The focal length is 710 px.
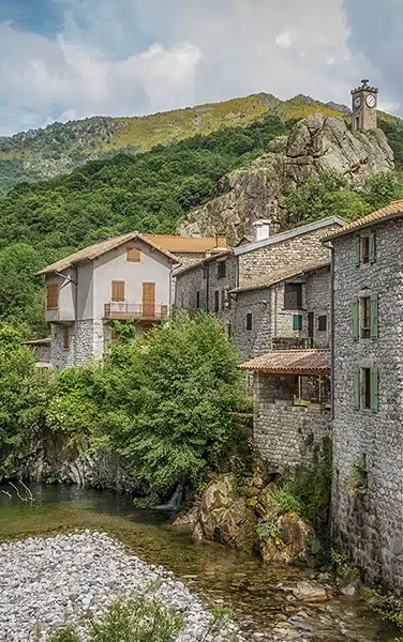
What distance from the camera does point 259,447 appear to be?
28.1 meters

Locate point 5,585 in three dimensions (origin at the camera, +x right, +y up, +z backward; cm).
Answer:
(-570, -773, -2080)

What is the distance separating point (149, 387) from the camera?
1192 inches

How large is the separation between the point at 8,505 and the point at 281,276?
1748cm

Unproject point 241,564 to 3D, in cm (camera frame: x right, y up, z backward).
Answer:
(128, -779, -2280)

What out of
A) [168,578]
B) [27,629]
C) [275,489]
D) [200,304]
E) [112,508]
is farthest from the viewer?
[200,304]

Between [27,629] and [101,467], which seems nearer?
[27,629]

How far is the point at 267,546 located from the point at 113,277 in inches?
1081

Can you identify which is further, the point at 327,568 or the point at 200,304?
the point at 200,304

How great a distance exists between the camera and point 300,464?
85.1 feet

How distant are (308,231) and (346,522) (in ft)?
73.8

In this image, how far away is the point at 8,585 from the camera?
2080 centimetres

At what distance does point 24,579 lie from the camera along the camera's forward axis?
21.3m

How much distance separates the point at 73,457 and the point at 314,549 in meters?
19.8

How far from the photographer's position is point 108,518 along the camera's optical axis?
98.7 feet

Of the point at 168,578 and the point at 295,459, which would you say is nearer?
the point at 168,578

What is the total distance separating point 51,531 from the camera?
27.7m

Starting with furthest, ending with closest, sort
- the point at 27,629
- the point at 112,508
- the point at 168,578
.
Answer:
the point at 112,508 > the point at 168,578 > the point at 27,629

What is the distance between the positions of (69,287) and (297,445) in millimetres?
27117

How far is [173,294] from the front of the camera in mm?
50250

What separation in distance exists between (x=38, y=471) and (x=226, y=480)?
57.3 feet

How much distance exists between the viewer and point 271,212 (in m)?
76.9

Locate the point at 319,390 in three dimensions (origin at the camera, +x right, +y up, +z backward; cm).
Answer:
(521, -304, -3141)
